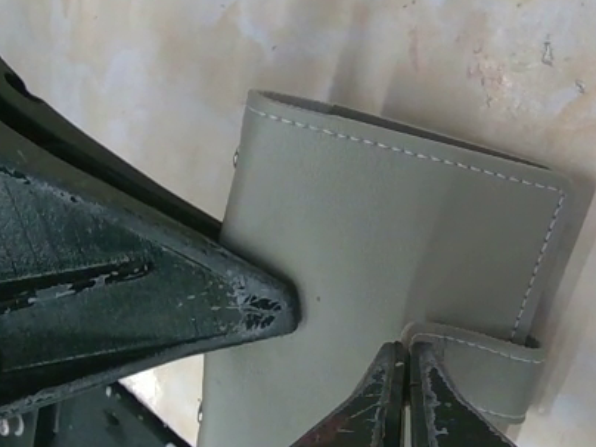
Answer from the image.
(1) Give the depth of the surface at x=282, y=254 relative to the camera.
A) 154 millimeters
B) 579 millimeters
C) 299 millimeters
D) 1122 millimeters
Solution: A)
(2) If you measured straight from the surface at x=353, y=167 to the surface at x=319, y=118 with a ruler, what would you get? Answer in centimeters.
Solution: 1.3 centimeters.
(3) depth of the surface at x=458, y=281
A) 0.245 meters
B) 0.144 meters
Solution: B)
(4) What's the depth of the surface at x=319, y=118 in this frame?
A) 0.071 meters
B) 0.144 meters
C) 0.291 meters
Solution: B)
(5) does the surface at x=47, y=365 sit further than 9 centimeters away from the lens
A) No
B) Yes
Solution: B)
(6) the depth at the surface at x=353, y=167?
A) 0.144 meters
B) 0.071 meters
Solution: A)
